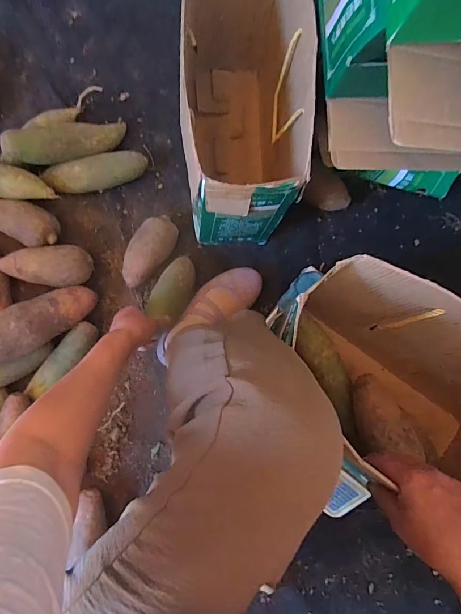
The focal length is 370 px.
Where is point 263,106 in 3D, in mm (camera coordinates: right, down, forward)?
(63, -389, 759)

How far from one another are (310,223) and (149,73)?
429 millimetres

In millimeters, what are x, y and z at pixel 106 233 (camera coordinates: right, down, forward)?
(-242, -141, 719)

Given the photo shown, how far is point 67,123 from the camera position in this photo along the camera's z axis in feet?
2.166

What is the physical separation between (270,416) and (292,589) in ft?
1.936

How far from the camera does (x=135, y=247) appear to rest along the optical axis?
65.7 centimetres

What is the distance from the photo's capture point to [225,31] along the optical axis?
69.1cm

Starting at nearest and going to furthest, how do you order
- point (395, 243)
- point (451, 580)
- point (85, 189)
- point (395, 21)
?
point (451, 580) < point (395, 21) < point (85, 189) < point (395, 243)

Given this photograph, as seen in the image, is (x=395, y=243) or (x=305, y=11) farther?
(x=395, y=243)

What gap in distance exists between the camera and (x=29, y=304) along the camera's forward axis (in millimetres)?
591

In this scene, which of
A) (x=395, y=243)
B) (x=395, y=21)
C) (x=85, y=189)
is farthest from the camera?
(x=395, y=243)

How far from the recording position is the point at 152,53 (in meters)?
0.751

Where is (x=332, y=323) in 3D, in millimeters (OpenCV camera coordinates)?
(164, 29, 615)

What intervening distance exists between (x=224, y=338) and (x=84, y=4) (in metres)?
0.774

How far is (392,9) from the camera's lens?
1.208 feet

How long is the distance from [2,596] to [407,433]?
1.607 ft

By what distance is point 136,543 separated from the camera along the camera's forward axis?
0.272m

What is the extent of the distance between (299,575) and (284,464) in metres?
0.565

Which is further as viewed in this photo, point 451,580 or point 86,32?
point 86,32

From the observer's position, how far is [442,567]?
0.303 meters

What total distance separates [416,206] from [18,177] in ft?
2.445

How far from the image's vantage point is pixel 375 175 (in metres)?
0.738

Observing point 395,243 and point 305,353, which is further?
point 395,243
